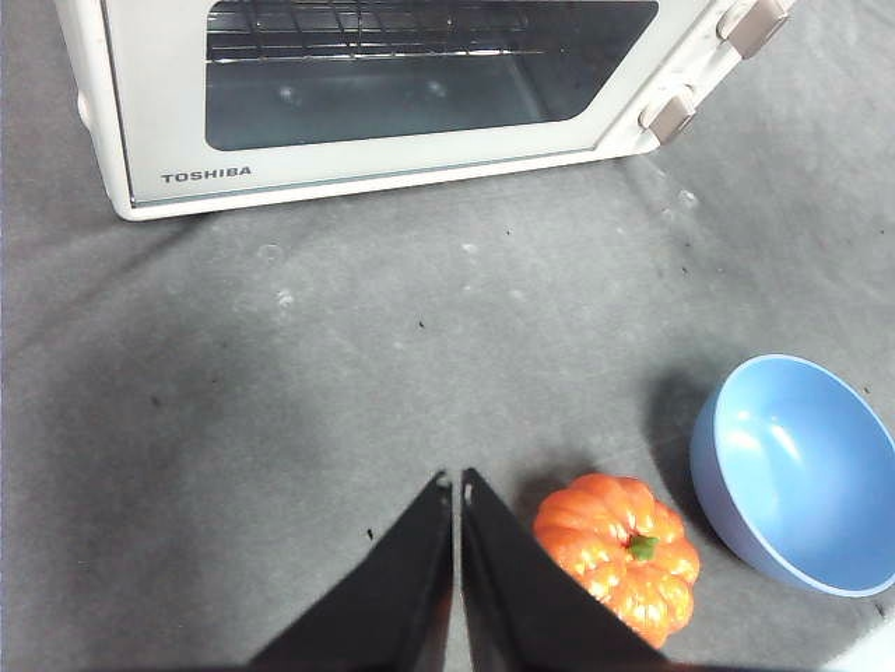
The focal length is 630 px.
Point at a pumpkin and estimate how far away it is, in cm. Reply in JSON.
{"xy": [604, 528], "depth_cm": 29.7}
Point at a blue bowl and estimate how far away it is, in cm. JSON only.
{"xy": [790, 454], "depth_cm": 41.8}
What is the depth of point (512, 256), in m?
0.423
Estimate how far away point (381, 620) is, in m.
0.075
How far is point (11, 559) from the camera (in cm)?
26.1
